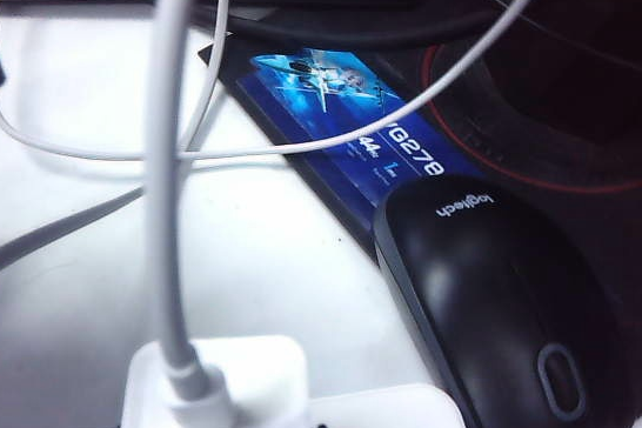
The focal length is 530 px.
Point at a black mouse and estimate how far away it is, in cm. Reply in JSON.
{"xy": [509, 307], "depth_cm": 15.0}
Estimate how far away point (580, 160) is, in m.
0.205
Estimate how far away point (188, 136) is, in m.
0.225
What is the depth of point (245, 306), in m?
0.190
